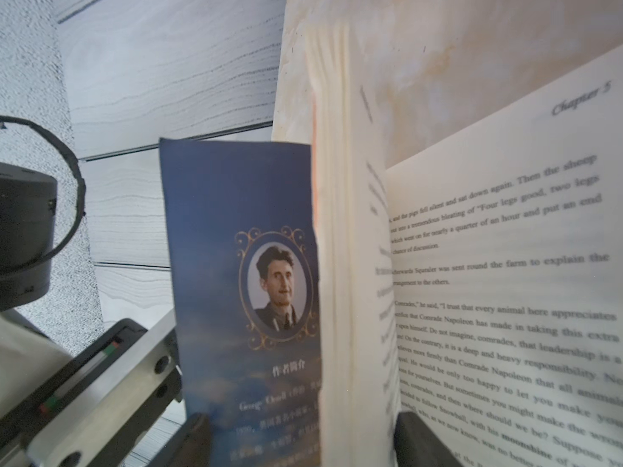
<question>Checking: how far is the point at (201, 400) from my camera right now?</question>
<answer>8.0 centimetres</answer>
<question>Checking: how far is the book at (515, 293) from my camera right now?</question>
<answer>12.0 centimetres</answer>
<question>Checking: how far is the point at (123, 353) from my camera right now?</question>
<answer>9.4 centimetres</answer>
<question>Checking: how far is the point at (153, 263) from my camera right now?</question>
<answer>42.0 centimetres</answer>
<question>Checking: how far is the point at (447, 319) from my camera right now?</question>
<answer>14.7 centimetres</answer>
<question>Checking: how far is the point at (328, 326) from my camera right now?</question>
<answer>7.4 centimetres</answer>
